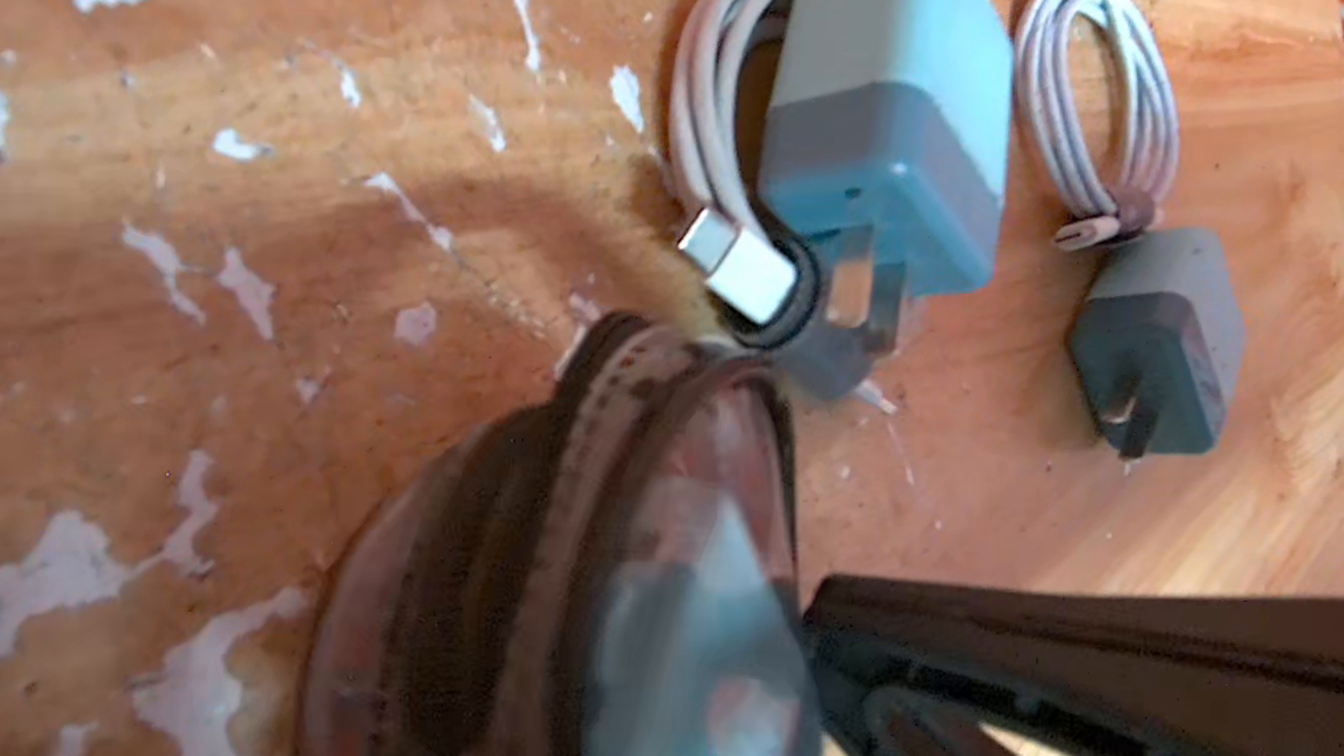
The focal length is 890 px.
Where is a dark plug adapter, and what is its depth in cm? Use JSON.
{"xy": [1161, 323], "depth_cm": 21.8}
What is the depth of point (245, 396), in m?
0.105
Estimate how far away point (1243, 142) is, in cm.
33.0
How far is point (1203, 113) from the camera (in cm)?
30.7
